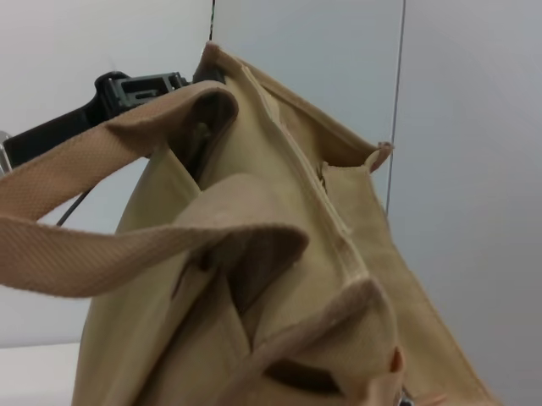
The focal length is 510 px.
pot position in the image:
Pot not found.
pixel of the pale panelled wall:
[474, 127]
